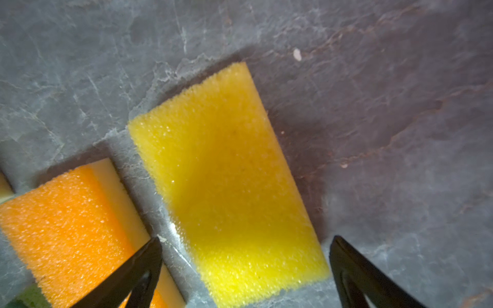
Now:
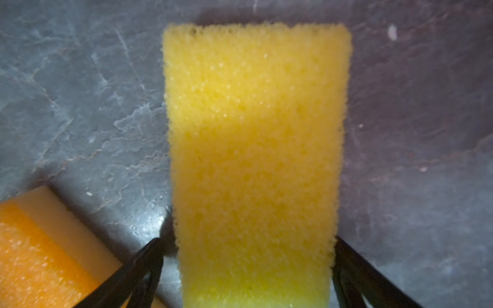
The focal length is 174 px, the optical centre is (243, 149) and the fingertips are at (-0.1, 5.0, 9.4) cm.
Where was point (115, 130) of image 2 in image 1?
[94, 149]
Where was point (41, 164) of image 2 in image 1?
[46, 178]
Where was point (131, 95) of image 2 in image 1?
[102, 122]
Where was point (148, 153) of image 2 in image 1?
[119, 165]
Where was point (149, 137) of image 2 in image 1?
[119, 153]
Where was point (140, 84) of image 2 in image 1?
[108, 113]
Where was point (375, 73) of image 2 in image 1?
[288, 88]
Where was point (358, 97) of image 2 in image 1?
[276, 109]
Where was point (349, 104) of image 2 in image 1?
[270, 116]
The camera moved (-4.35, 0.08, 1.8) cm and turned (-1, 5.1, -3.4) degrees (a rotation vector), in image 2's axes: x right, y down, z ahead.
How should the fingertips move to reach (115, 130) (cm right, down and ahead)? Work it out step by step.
Match in image 1: (94, 149)
Lens distortion: small
Corrected for the turn = (94, 149) rotated by (1, -5.1, 3.4) degrees = (65, 136)
Parallax in x = 65 - 115 = -50 px
Pixels from centre = 65 - 243 = -178 px
Depth = (focal length * move right - pixels from centre * move ahead) / parallax = (174 * (-4.35) - (-178) * 1.8) / (-50) = (-756.9 - (-320.4)) / (-50) = -436.5 / (-50) = 8.7 cm
Right of the camera = (x - centre x) * depth / focal length = (115 - 243) * 8.7 / 174 = -6.4 cm
Down from the camera = (y - centre y) * depth / focal length = (130 - 149) * 8.7 / 174 = -0.9 cm
Offset = (right, down, depth) - fingertips = (-6.4, -0.9, 8.7) - (-0.1, 5.0, 9.4) = (-6.3, -5.9, -0.7) cm
Between the fingers? no
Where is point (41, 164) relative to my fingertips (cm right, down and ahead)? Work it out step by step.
Match in image 1: (46, 178)
Lens distortion: small
Corrected for the turn = (46, 178) rotated by (1, -5.1, 3.4) degrees = (6, 165)
Parallax in x = 6 - 41 = -35 px
Pixels from centre = 6 - 243 = -237 px
Depth = (focal length * move right - pixels from centre * move ahead) / parallax = (174 * (-4.35) - (-237) * 1.8) / (-35) = (-756.9 - (-426.6)) / (-35) = -330.3 / (-35) = 9.4 cm
Right of the camera = (x - centre x) * depth / focal length = (41 - 243) * 9.4 / 174 = -10.9 cm
Down from the camera = (y - centre y) * depth / focal length = (164 - 149) * 9.4 / 174 = 0.8 cm
Offset = (right, down, depth) - fingertips = (-10.9, 0.8, 9.4) - (-0.1, 5.0, 9.4) = (-10.8, -4.2, 0.0) cm
Between the fingers? no
